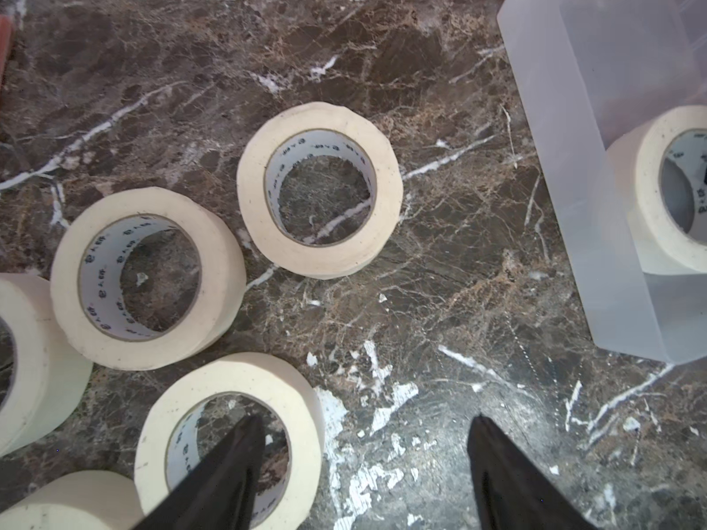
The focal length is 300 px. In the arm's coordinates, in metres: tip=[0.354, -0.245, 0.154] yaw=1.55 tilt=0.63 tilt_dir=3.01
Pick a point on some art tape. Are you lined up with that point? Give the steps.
Art tape: at (52, 370)
Going straight down, the gripper lands at: (352, 360)
Gap right in the picture ≈ -0.196 m
Gap up in the picture ≈ 0.000 m
Picture right, in the arm's axes = (cos(yaw), sin(yaw)) = (cos(1.55), sin(1.55)) = (0.021, 1.000)
Picture up, in the arm's axes = (-sin(yaw), cos(yaw)) = (-1.000, 0.021)
Move = gap right * picture right + gap up * picture up = -0.196 * (0.021, 1.000) + 0.000 * (-1.000, 0.021) = (-0.004, -0.196) m
Target = tip + move = (0.354, -0.245) + (-0.004, -0.196) = (0.350, -0.441) m
Distance to move = sqrt((-0.004)^2 + (-0.196)^2) = 0.196 m
Lined up (within 0.02 m)? 0.196 >= 0.02, so no
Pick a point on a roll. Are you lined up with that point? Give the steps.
Roll: at (317, 129)
Going straight down, the gripper lands at: (352, 360)
Gap right in the picture ≈ -0.027 m
Gap up in the picture ≈ 0.156 m
Picture right, in the arm's axes = (cos(yaw), sin(yaw)) = (cos(1.55), sin(1.55)) = (0.021, 1.000)
Picture up, in the arm's axes = (-sin(yaw), cos(yaw)) = (-1.000, 0.021)
Move = gap right * picture right + gap up * picture up = -0.027 * (0.021, 1.000) + 0.156 * (-1.000, 0.021) = (-0.157, -0.024) m
Target = tip + move = (0.354, -0.245) + (-0.157, -0.024) = (0.197, -0.269) m
Distance to move = sqrt((-0.157)^2 + (-0.024)^2) = 0.159 m
Lined up (within 0.02 m)? 0.159 >= 0.02, so no
